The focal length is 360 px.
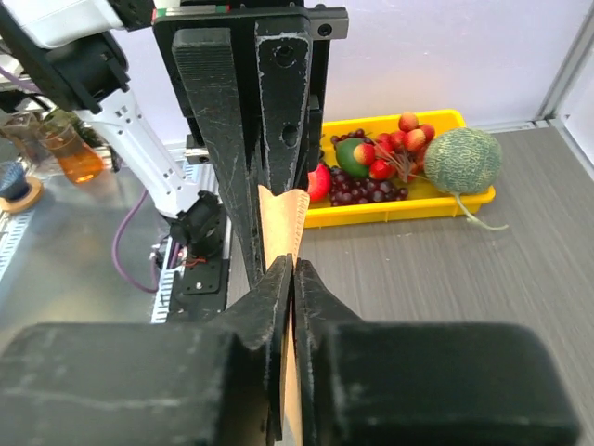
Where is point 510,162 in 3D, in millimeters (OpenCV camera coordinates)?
(438, -125, 742)

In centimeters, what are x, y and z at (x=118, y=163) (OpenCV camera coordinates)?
(-43.1, -14.0, 86.4)

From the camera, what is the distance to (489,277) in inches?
23.65

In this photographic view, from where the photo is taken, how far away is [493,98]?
0.814m

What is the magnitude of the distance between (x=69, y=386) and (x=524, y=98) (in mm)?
993

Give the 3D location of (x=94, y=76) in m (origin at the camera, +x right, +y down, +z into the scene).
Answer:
(-0.239, -0.170, 0.420)

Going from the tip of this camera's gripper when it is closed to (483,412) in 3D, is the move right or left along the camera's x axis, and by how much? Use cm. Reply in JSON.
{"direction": "right", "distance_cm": 1.8}

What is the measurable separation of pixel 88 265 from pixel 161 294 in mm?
182

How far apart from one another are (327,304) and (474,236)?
2.087 ft

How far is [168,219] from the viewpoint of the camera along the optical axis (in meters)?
0.588

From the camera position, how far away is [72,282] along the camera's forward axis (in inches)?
27.23

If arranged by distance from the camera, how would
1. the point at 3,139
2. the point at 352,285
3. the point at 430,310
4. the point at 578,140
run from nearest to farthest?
the point at 430,310, the point at 352,285, the point at 578,140, the point at 3,139

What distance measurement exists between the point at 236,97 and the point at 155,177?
419 millimetres

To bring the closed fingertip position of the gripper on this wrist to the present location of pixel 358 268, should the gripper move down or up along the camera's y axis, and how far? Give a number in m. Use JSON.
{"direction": "down", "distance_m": 0.062}

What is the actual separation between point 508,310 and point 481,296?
42 millimetres

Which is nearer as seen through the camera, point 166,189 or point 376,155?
point 166,189

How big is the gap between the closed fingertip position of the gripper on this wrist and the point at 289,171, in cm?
4.3

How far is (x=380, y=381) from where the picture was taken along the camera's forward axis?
0.108 ft

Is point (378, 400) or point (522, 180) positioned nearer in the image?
point (378, 400)

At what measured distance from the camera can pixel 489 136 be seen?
1.888 ft

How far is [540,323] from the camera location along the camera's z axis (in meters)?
0.548

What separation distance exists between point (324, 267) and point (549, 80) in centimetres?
64.6

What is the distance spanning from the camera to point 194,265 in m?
0.671

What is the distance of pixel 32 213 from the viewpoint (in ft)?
2.665

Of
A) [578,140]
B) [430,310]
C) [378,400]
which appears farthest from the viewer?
[578,140]

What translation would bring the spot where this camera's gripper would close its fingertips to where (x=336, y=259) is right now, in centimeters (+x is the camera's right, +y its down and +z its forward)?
(7.1, 4.8, 50.5)
